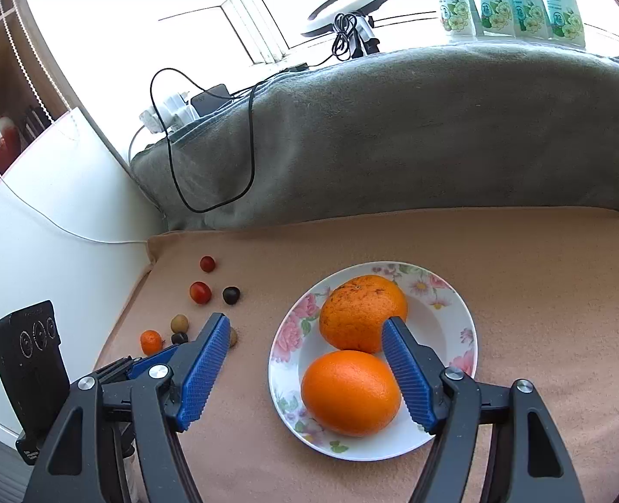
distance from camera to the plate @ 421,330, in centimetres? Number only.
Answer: 21.3
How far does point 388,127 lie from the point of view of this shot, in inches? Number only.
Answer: 8.7
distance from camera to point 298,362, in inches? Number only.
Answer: 9.2
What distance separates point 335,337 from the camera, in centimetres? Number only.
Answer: 19.8
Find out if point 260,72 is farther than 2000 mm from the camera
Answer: No
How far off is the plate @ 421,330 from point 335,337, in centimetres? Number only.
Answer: 8.0
